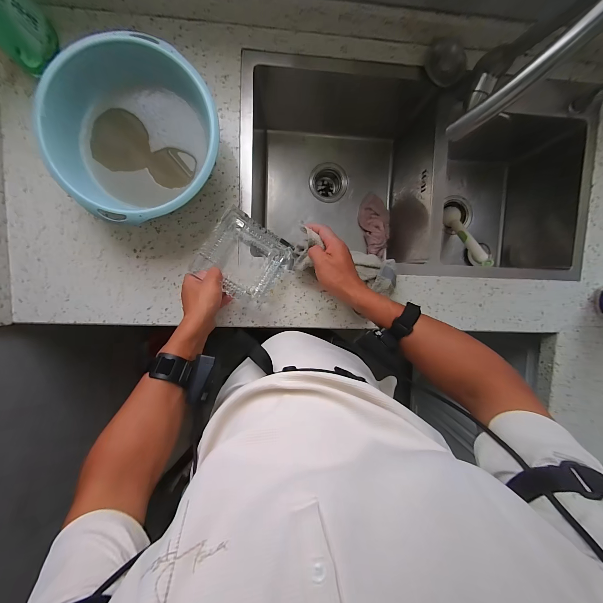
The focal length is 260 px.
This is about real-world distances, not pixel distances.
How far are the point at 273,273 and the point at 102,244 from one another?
0.34 metres

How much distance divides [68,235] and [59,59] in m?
0.28

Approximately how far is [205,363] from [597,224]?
34.60 inches

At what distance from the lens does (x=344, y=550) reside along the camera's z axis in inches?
6.97

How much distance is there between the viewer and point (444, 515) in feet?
0.63

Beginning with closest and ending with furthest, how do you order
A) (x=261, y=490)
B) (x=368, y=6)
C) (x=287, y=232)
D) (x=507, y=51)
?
(x=261, y=490)
(x=507, y=51)
(x=368, y=6)
(x=287, y=232)

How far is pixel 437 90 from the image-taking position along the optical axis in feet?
1.76

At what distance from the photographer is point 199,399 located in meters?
0.36

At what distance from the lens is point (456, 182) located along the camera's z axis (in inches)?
30.28

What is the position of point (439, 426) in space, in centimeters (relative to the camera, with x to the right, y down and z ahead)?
(22.2, 20.0, 41.8)

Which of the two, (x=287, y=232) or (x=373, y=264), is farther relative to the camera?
(x=287, y=232)

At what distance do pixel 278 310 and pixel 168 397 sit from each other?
26.4cm

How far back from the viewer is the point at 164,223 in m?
0.52

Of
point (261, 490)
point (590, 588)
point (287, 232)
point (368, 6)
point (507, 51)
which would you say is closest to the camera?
point (590, 588)

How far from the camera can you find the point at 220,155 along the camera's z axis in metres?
0.52

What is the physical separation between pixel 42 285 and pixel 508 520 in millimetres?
758

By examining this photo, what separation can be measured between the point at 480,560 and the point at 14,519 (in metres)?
0.78

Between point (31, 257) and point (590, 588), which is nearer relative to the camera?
point (590, 588)

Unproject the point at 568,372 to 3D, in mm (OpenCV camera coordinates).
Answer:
(640, 171, 625)

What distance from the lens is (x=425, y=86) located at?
0.57 m

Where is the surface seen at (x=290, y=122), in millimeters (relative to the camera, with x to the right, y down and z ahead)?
(-34, -567, 826)

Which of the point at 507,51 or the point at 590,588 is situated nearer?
the point at 590,588

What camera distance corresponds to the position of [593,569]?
154 millimetres
